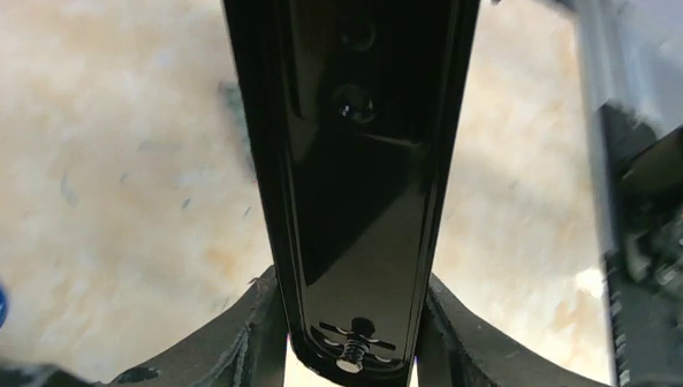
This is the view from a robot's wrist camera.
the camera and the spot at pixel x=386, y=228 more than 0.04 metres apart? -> Yes.
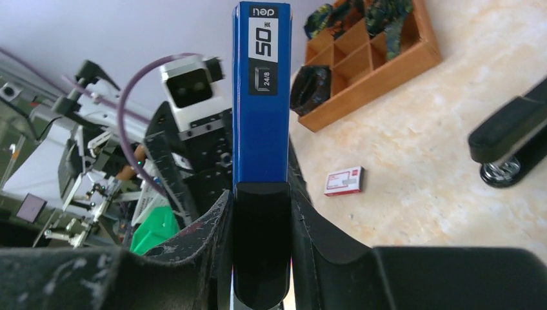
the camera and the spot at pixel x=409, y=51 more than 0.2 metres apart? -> Yes.
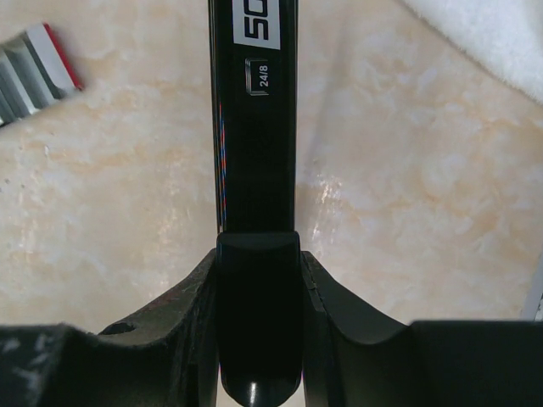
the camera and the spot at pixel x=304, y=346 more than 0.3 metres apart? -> No.
